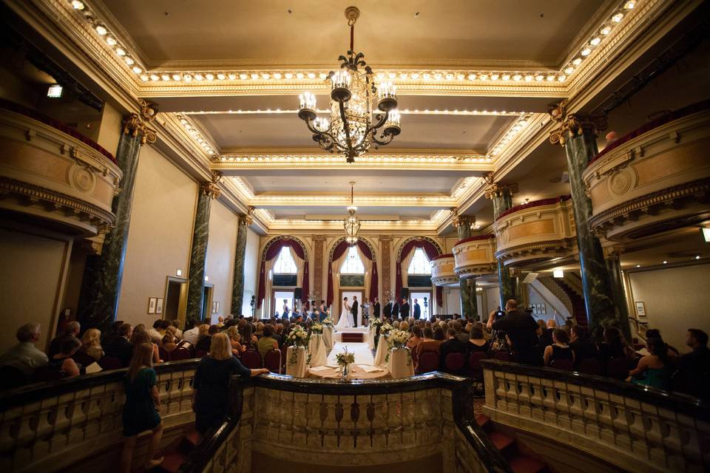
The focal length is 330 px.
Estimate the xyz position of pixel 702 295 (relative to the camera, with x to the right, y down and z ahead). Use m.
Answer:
(10.66, 1.81, 10.12)

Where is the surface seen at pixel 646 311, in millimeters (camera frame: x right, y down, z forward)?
(10274, 2650, 11641)

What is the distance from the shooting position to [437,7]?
16.4 feet

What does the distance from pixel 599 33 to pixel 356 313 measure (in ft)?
39.5

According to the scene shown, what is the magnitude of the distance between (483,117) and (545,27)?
2632mm

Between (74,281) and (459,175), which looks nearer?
(74,281)

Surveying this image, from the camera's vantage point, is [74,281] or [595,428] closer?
[595,428]

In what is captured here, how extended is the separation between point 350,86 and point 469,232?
9.85 meters

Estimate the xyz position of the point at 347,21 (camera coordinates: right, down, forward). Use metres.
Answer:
(-0.11, -3.43, 5.25)

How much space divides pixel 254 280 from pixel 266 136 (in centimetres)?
926

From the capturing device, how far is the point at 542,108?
6492 mm

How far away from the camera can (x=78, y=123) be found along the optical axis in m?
5.85

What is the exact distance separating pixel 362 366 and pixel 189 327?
15.9 feet

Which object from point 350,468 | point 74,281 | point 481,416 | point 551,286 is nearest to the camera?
point 350,468

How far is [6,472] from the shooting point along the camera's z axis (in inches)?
86.8

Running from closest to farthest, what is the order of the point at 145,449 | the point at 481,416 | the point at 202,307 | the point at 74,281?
the point at 145,449
the point at 481,416
the point at 74,281
the point at 202,307

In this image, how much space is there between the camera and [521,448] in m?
3.41

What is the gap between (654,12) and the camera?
4418 millimetres

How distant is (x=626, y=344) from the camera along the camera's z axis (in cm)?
469

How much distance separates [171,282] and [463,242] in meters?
8.70

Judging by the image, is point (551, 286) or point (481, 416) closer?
point (481, 416)

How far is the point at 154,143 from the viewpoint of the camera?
7.59m

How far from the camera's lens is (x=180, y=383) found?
361cm
